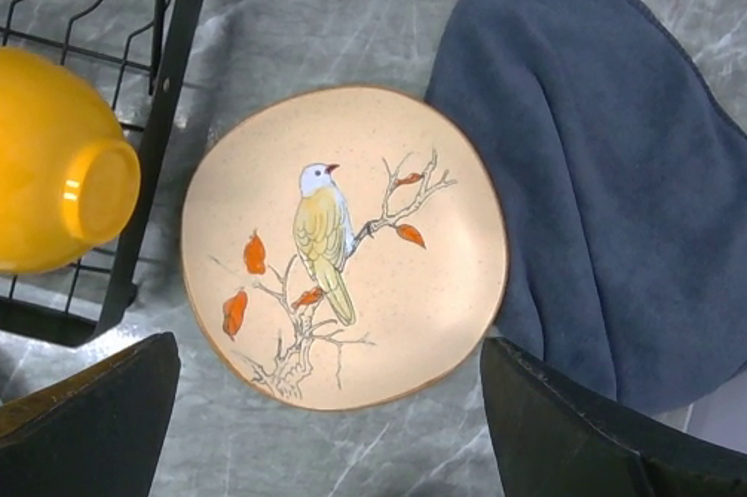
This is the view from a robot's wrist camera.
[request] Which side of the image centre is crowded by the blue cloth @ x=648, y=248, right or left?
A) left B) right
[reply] B
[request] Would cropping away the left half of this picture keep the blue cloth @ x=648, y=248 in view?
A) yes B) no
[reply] A
